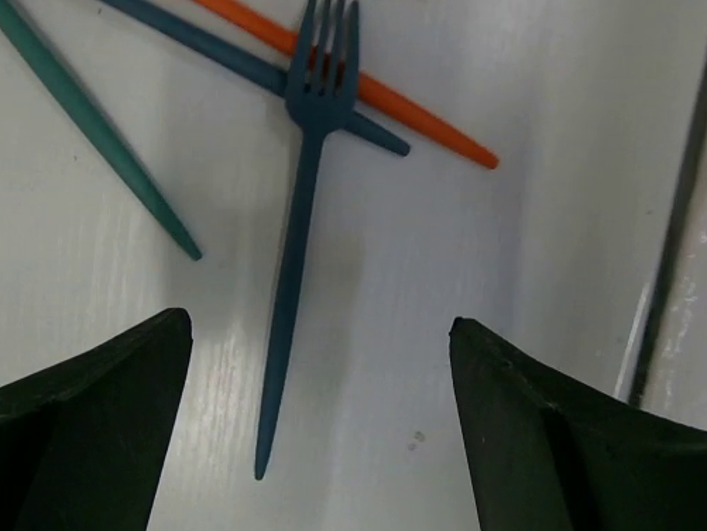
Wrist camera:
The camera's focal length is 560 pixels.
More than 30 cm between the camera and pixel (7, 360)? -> no
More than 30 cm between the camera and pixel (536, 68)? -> no
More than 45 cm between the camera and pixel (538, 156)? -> no
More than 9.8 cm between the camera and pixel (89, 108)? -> yes
